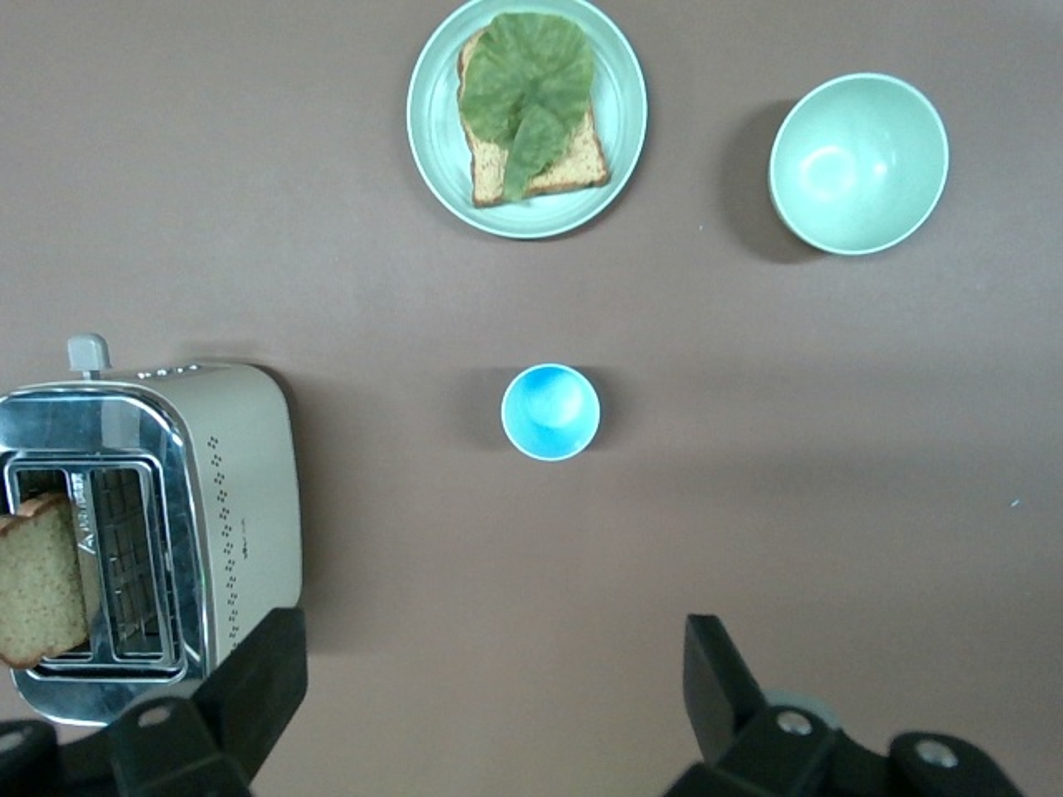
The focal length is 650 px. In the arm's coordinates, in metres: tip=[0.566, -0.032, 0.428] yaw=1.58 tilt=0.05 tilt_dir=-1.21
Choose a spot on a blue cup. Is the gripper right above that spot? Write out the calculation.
Blue cup: pixel (552, 410)
Going straight down, the gripper lands at: (549, 424)
Error right in the image ≈ 0.002 m
Error up in the image ≈ 0.013 m
Image right, in the arm's axes = (cos(yaw), sin(yaw)) = (cos(1.58), sin(1.58)) = (-0.009, 1.000)
Image up, in the arm's axes = (-sin(yaw), cos(yaw)) = (-1.000, -0.009)
Move = error right · image right + error up · image up = 0.002 · (-0.009, 1.000) + 0.013 · (-1.000, -0.009) = (-0.013, 0.002) m
New position = tip + move = (0.566, -0.032) + (-0.013, 0.002) = (0.553, -0.030) m
Distance to move = √((-0.013)² + 0.002²) = 0.013 m
Lined up (within 0.02 m)? 0.013 < 0.02, so yes
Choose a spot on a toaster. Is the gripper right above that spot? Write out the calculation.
Toaster: pixel (171, 460)
Going straight down, the gripper lands at: (549, 424)
Error right in the image ≈ -0.247 m
Error up in the image ≈ 0.001 m
Image right, in the arm's axes = (cos(yaw), sin(yaw)) = (cos(1.58), sin(1.58)) = (-0.009, 1.000)
Image up, in the arm's axes = (-sin(yaw), cos(yaw)) = (-1.000, -0.009)
Move = error right · image right + error up · image up = -0.247 · (-0.009, 1.000) + 0.001 · (-1.000, -0.009) = (0.001, -0.247) m
New position = tip + move = (0.566, -0.032) + (0.001, -0.247) = (0.567, -0.279) m
Distance to move = √(0.001² + (-0.247)²) = 0.247 m
Lined up (within 0.02 m)? 0.247 ≥ 0.02, so no
